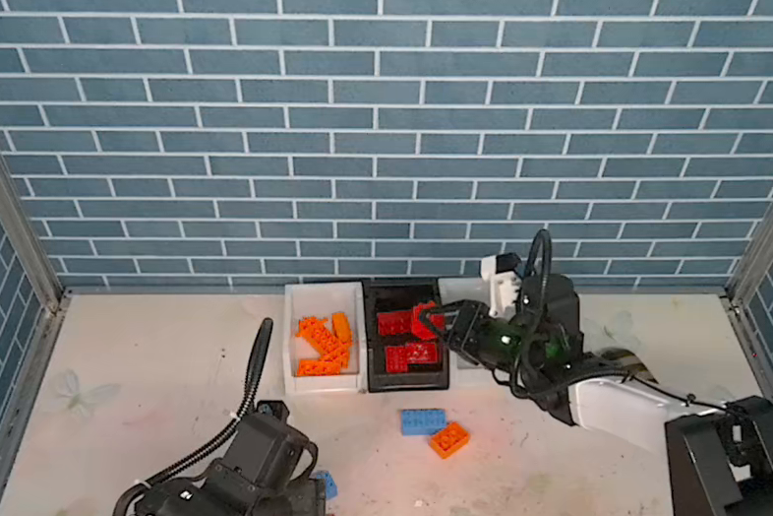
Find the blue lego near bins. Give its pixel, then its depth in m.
(427, 420), 1.047 m
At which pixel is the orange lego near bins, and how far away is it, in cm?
(450, 439), 103.3 cm
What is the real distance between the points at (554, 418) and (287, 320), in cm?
45.2
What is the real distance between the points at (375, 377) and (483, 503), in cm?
23.7
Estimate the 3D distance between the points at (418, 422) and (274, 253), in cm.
39.1
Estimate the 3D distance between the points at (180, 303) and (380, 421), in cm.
41.1
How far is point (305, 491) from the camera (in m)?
0.748
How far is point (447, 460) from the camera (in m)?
1.023
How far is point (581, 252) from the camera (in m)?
1.214
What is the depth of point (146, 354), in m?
1.146
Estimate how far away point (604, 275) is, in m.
1.259
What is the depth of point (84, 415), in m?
1.084
